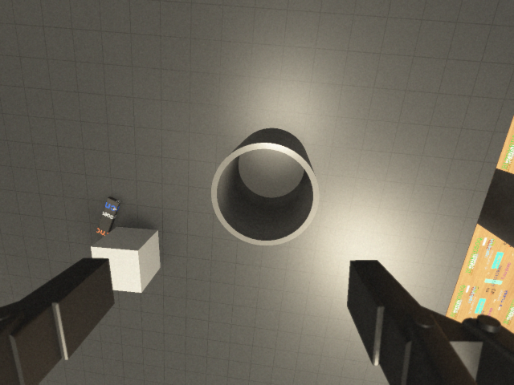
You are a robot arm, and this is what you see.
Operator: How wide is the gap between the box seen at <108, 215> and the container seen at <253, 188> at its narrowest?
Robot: ~14.8 cm.
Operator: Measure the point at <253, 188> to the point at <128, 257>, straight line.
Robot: ~15.7 cm.
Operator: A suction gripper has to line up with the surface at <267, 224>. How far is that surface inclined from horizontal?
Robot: ~90°.
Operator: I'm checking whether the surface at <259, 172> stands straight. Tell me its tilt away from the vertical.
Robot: ~90°.
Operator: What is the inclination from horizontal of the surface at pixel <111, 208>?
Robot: ~1°.
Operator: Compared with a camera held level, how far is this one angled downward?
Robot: ~72°.
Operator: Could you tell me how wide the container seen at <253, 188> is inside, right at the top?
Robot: ~7.4 cm.
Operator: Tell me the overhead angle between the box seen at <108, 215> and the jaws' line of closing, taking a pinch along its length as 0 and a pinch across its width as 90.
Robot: ~64°.
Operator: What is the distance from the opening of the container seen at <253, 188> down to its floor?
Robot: ~10.7 cm.
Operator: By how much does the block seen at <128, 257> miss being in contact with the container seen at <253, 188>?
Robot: ~12.3 cm.
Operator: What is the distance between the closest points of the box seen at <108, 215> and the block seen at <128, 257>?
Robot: ~0.5 cm.
